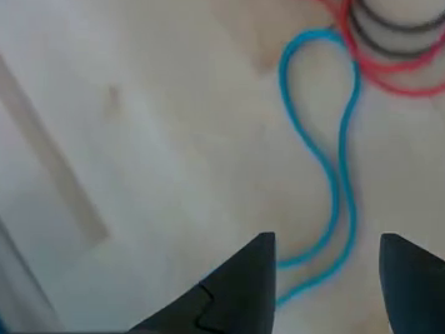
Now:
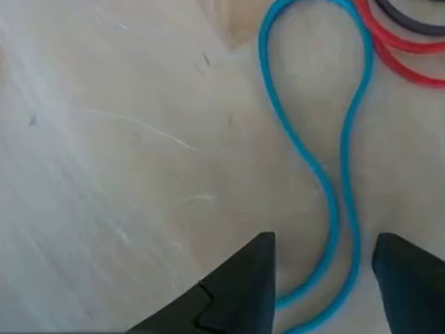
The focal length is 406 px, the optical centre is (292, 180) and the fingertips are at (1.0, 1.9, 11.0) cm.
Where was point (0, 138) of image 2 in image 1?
[119, 146]
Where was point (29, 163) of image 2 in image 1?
[136, 162]
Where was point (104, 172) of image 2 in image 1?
[182, 166]
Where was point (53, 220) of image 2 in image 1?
[150, 200]
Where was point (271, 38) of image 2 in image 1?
[288, 68]
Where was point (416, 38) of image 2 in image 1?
[393, 61]
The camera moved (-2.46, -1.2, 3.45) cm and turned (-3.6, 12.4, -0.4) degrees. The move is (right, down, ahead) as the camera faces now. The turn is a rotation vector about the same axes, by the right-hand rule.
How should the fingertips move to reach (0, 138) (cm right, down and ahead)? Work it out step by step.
In image 1: (119, 146)
Lens distortion: small
Corrected for the turn = (119, 146) rotated by (3.6, -12.4, 0.4) degrees = (1, 112)
Shift in y = 112 - 138 = -26 px
Pixels from centre = 112 - 180 = -68 px
Depth = (focal length * move down - pixels from centre * move ahead) / shift = (406 * (-1.2) - (-68) * 3.45) / (-26) = (-487.2 - (-234.6)) / (-26) = -252.6 / (-26) = 9.7 cm
Right of the camera = (x - centre x) * depth / focal length = (0 - 292) * 9.7 / 406 = -7.0 cm
Down from the camera = (y - centre y) * depth / focal length = (138 - 180) * 9.7 / 406 = -1.0 cm
Offset = (right, down, depth) - fingertips = (-7.0, -1.0, 9.7) - (1.0, 1.9, 11.0) = (-8.0, -2.9, -1.3) cm
Between the fingers? no
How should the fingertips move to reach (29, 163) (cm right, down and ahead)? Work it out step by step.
In image 1: (136, 162)
Lens distortion: small
Corrected for the turn = (136, 162) rotated by (3.6, -12.4, 0.4) degrees = (23, 131)
Shift in y = 131 - 163 = -32 px
Pixels from centre = 131 - 180 = -49 px
Depth = (focal length * move down - pixels from centre * move ahead) / shift = (406 * (-1.2) - (-49) * 3.45) / (-32) = (-487.2 - (-169.05)) / (-32) = -318.15 / (-32) = 9.9 cm
Right of the camera = (x - centre x) * depth / focal length = (29 - 292) * 9.9 / 406 = -6.4 cm
Down from the camera = (y - centre y) * depth / focal length = (163 - 180) * 9.9 / 406 = -0.4 cm
Offset = (right, down, depth) - fingertips = (-6.4, -0.4, 9.9) - (1.0, 1.9, 11.0) = (-7.4, -2.3, -1.1) cm
Between the fingers? no
